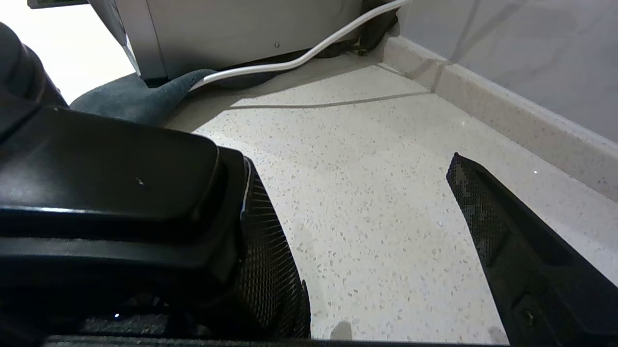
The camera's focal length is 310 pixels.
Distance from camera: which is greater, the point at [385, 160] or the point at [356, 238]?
the point at [385, 160]

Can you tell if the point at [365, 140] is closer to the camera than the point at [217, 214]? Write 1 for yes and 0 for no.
0

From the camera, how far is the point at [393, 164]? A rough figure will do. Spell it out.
thirty-five centimetres

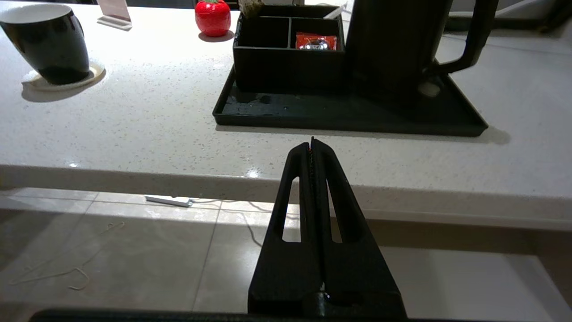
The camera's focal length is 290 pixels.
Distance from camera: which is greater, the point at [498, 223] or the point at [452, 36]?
the point at [452, 36]

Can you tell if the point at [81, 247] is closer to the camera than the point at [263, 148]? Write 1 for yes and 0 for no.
0

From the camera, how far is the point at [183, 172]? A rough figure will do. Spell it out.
thirty centimetres

